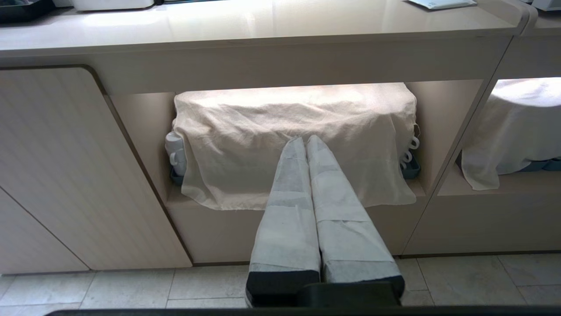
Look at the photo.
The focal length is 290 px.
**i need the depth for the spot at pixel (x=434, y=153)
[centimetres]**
The spot at pixel (x=434, y=153) is at a depth of 83.2cm.

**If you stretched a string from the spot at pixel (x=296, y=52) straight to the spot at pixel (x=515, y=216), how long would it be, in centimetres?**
Measured point to point, the spot at pixel (x=296, y=52) and the spot at pixel (x=515, y=216) are 97.0cm apart.

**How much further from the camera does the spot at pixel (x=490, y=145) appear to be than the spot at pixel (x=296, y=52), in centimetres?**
The extra depth of the spot at pixel (x=490, y=145) over the spot at pixel (x=296, y=52) is 32.0cm.

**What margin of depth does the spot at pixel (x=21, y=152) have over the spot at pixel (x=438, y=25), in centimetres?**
Seen from the camera, the spot at pixel (x=21, y=152) lies further off than the spot at pixel (x=438, y=25) by about 16.3cm.

